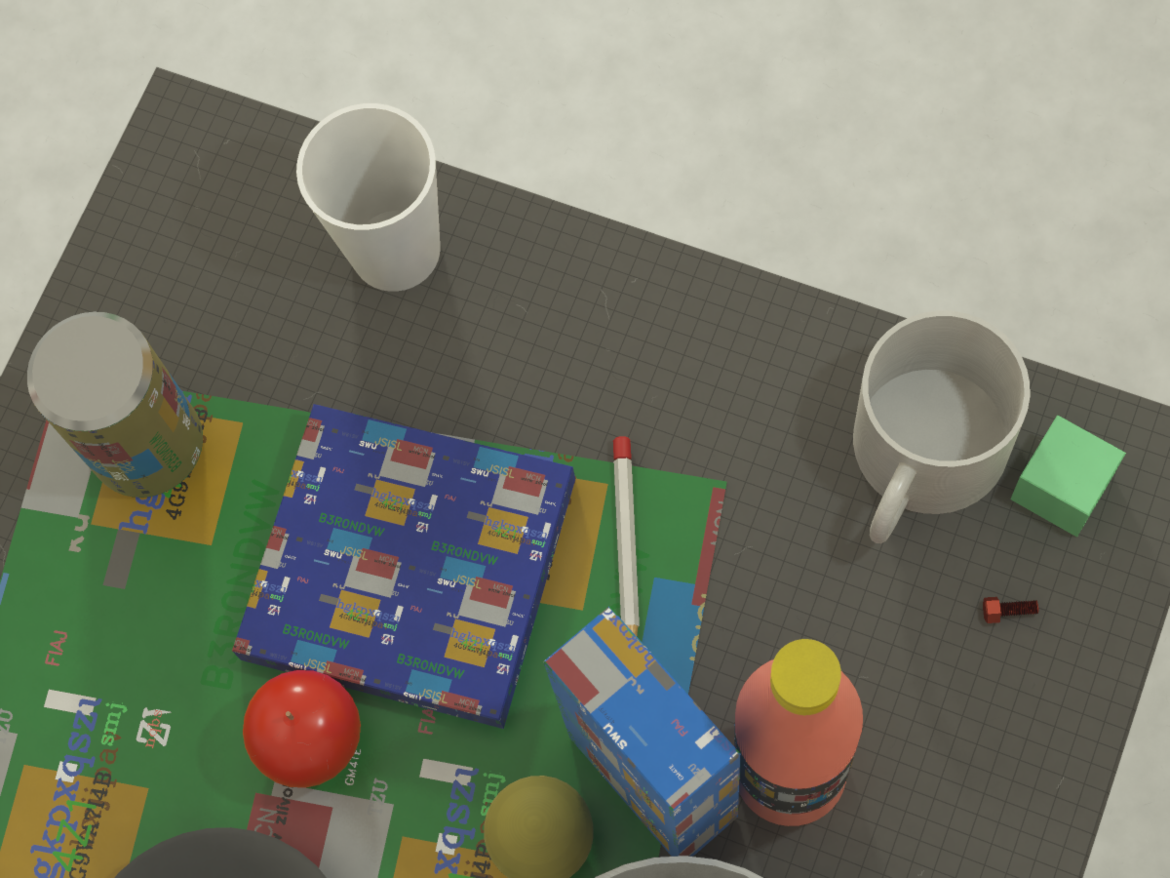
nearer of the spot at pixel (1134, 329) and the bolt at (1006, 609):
The bolt at (1006, 609).
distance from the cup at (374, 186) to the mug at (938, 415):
13.6 inches.
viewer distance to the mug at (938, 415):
47.3 inches.
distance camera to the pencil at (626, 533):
46.6 inches.
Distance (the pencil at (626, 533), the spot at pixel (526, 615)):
2.9 inches.
